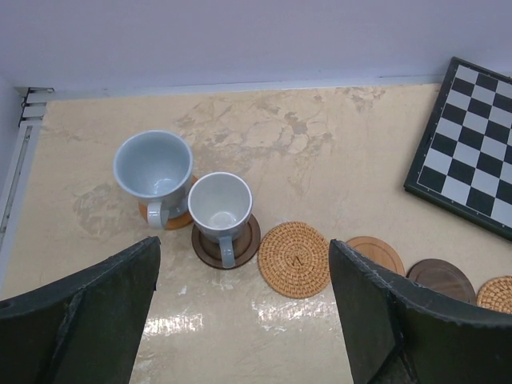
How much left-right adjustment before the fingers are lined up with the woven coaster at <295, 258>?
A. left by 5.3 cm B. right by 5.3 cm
B
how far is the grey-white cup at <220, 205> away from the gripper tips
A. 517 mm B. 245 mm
B
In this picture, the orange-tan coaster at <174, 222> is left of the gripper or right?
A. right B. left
B
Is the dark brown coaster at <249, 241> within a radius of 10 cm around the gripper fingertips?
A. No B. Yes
A
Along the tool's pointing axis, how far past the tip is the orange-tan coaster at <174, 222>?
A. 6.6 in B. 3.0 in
A
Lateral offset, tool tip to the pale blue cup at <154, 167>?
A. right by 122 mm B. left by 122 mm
B
